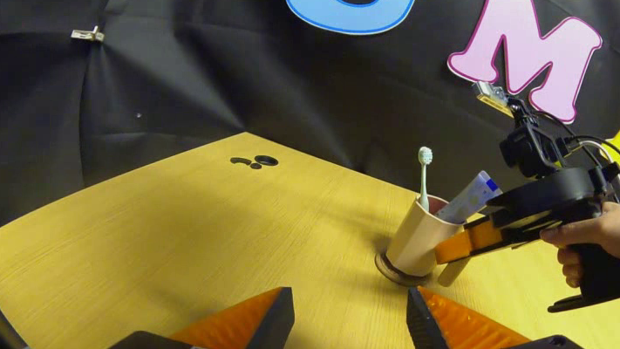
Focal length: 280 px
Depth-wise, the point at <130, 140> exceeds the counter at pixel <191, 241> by 305 mm.
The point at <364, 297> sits 296 mm from the camera.
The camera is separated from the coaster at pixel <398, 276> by 337 mm.
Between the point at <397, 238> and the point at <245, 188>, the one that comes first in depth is the point at <397, 238>.
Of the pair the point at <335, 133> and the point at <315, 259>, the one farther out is the point at <335, 133>.
